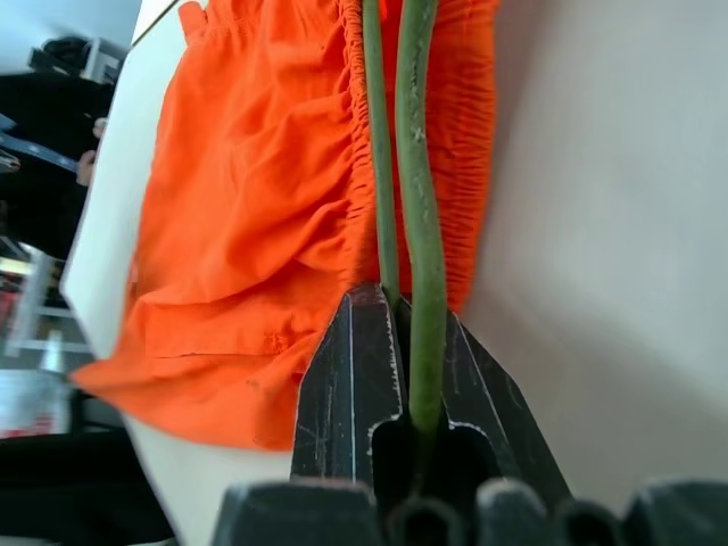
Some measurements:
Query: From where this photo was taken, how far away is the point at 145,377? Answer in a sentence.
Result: I'd estimate 26.4 cm.
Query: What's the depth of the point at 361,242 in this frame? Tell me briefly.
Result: Roughly 10.1 cm from the viewpoint.
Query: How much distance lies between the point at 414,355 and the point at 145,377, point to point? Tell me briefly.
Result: Somewhere around 24.6 cm.
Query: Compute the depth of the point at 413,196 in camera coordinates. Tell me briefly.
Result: 6.4 cm, roughly.
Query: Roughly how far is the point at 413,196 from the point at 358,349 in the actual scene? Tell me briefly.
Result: About 2.4 cm.
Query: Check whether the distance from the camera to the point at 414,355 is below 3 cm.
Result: no
